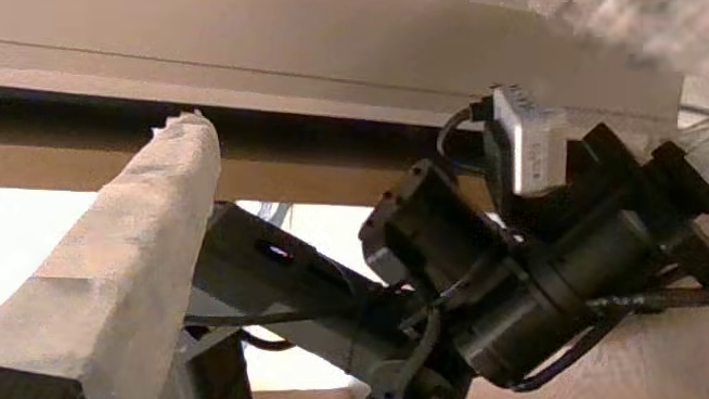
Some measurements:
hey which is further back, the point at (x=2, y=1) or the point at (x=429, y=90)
The point at (x=429, y=90)
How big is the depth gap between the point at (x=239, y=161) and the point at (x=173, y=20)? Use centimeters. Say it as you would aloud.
Fourteen centimetres
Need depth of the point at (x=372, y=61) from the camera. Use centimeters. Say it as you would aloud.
Sixty-two centimetres
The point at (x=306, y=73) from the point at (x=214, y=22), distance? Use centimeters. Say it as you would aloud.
Nine centimetres
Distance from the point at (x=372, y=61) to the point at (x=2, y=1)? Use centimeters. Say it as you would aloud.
Twenty-nine centimetres
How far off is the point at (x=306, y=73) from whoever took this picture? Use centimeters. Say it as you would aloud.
Sixty centimetres
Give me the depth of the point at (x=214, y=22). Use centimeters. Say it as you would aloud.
Fifty-six centimetres
